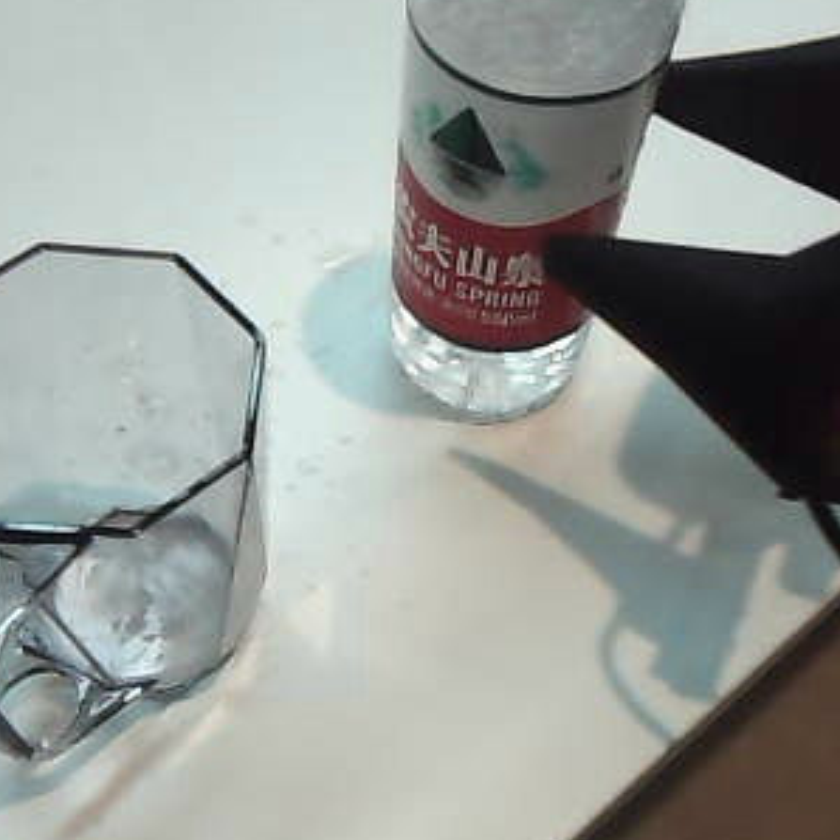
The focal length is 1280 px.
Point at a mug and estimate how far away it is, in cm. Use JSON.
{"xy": [77, 494], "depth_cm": 37.9}
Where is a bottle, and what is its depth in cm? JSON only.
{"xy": [511, 181], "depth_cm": 32.4}
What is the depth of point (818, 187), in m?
0.36
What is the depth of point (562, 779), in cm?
35.1
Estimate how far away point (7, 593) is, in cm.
27.0
